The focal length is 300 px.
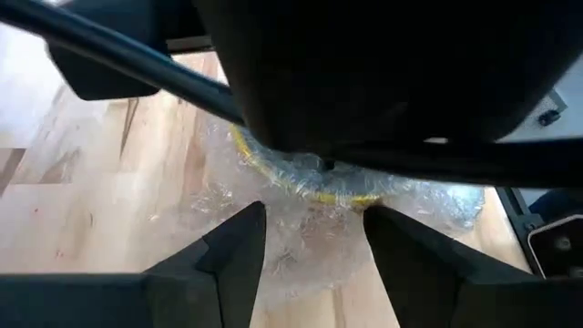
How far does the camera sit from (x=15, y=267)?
0.179 meters

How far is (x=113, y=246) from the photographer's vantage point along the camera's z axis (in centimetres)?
19.0

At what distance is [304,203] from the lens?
11.1 centimetres

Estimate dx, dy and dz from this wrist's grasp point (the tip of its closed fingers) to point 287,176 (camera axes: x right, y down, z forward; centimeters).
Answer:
(-1.3, -1.6, 0.1)

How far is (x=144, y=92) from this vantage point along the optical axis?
10.6cm

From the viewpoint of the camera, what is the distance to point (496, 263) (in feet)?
0.207

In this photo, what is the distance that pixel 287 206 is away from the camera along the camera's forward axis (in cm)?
11.5

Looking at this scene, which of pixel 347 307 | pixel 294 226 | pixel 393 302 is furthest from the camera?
pixel 347 307

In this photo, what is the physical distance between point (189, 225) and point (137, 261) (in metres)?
0.038

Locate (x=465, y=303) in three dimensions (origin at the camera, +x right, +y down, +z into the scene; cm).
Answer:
(3.3, 2.6, 5.7)

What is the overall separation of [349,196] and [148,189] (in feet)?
0.545

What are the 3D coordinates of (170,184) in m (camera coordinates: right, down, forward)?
(-0.091, 0.011, 0.218)

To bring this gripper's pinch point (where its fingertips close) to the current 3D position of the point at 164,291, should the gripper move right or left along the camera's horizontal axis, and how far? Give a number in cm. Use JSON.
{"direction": "left", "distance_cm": 2.7}

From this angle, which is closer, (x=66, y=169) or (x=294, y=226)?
(x=294, y=226)

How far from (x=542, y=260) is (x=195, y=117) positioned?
278 millimetres

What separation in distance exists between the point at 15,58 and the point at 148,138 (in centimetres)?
16.6

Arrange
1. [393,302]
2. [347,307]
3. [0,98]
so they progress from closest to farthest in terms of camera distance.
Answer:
[393,302] → [347,307] → [0,98]

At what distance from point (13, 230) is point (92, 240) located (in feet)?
0.171

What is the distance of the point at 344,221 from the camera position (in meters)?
0.115

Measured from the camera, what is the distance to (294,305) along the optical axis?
17.9cm

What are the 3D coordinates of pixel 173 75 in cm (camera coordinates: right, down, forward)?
(-2.8, -2.2, 6.9)

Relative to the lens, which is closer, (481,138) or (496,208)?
(481,138)

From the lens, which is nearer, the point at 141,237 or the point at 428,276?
the point at 428,276

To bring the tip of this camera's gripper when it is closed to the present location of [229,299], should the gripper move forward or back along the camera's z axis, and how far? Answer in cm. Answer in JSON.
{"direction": "back", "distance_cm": 4.6}

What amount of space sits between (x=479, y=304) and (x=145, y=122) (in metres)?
0.258

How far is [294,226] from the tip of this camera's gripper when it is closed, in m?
0.015

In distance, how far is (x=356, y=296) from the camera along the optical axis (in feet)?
0.606
